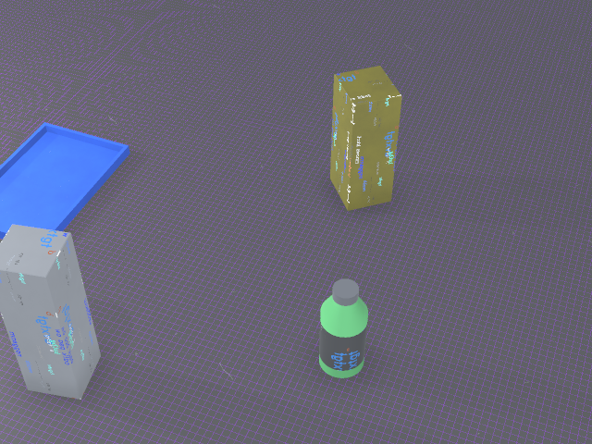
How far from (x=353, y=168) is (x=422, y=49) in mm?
462

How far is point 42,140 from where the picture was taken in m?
1.40

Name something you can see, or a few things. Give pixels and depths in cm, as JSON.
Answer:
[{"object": "bottle", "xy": [343, 330], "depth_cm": 100.8}]

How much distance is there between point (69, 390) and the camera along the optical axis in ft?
3.41

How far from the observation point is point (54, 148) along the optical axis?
138.5 cm

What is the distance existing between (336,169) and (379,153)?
91 mm

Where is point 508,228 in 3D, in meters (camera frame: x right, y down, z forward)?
(0.304, 0.010, 1.260)

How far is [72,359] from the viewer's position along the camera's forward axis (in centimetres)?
100.2

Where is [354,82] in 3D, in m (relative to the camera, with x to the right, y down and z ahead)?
(0.080, -0.188, 1.192)

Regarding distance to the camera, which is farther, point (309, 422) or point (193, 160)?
point (193, 160)

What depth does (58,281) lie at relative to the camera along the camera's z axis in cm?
93.2

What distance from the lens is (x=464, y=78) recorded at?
5.028 feet

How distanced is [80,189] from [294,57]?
480 mm

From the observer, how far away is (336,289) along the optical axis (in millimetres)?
999

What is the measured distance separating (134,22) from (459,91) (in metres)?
0.62

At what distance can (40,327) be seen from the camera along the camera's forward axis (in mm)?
962

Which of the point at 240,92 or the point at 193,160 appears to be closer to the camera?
the point at 193,160

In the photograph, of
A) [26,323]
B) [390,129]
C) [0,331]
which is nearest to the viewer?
[26,323]
